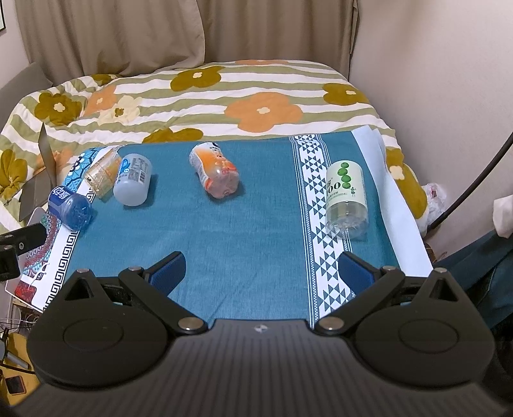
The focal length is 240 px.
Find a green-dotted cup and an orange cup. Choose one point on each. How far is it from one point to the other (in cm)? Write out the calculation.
Green-dotted cup: at (346, 196), depth ~ 31.1 cm
Orange cup: at (216, 175), depth ~ 34.7 cm
Difference across the image ~ 18.5 cm
Depth difference = 34.7 - 31.1 = 3.6 cm
Distance = sqrt(difference across the image**2 + depth difference**2) = sqrt(18.5**2 + 3.6**2) = 18.8 cm
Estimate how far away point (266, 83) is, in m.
1.00
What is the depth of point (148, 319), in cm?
5.5
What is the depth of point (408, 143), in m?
0.86
